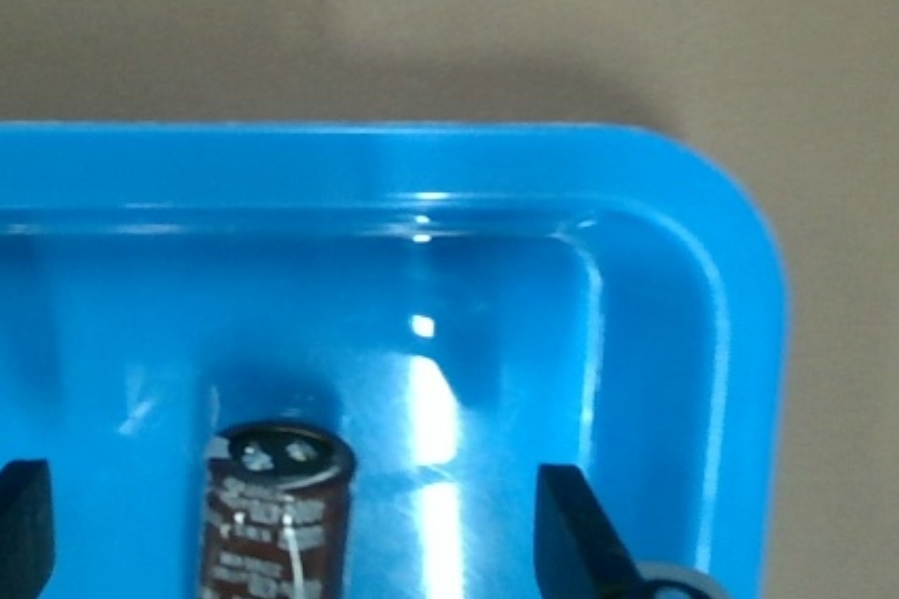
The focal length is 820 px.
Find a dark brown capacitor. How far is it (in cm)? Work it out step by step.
Pixel: (276, 555)
Edge pixels: (202, 558), (344, 566)
Span in the image = sqrt((344 - 202)^2 + (566 - 558)^2) = 142 px
Physical span ≈ 2.7 cm
Distance from the camera = focal length * physical span / span in the image = 820 * 2.7 / 142 = 15.6 cm
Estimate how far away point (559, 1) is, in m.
0.17
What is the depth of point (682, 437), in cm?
15.4
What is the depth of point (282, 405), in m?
0.17
